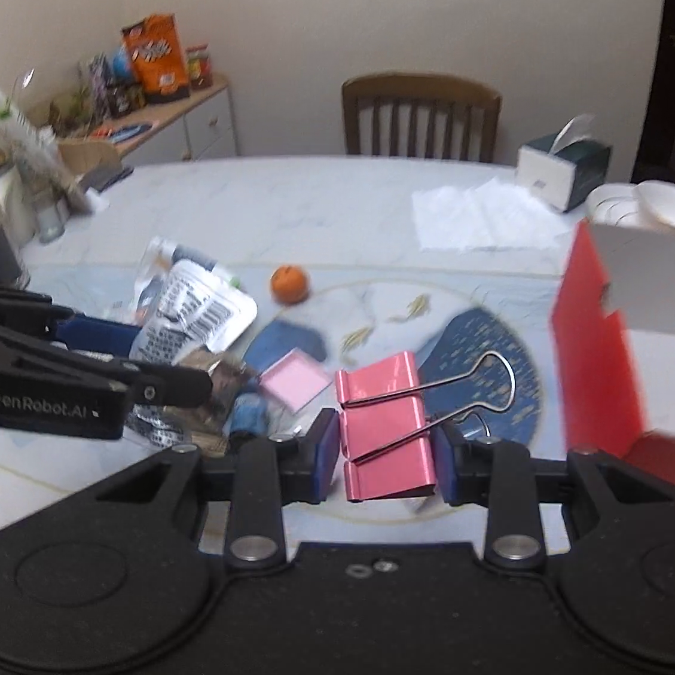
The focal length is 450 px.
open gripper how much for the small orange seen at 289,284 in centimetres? 4 centimeters.
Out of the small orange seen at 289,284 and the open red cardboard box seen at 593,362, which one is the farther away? The small orange.
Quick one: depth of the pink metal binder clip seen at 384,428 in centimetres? 14 centimeters.
